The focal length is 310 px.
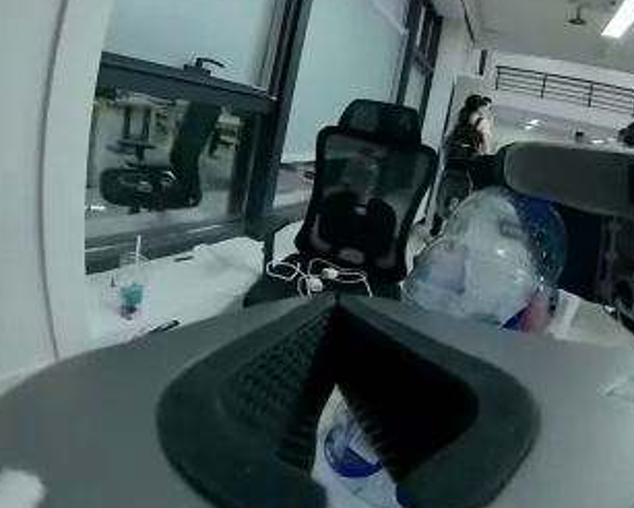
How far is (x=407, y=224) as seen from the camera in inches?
48.41

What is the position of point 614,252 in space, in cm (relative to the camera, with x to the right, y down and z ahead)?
(16.8, 1.3, 14.2)

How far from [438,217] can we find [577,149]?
311.9cm

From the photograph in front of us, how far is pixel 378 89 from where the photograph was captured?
2288 millimetres

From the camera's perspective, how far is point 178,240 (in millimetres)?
1269

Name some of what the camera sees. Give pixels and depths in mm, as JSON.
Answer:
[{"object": "bottle", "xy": [494, 250], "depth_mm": 135}]

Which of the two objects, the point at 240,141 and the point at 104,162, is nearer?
the point at 104,162

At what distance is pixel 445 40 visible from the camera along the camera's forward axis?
115.54 inches

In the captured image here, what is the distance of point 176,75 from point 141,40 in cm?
16.7

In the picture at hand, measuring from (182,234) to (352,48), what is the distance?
62.05 inches

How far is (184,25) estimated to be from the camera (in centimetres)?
84.8

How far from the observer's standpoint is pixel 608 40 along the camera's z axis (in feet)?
7.87

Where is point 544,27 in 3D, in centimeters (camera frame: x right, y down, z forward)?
(305.1, -271.7, 273.1)

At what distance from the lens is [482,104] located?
8.533 feet

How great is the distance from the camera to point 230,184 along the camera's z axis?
58.42 inches

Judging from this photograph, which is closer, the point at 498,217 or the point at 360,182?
the point at 498,217

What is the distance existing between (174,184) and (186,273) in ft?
1.23

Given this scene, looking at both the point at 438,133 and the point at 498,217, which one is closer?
the point at 498,217
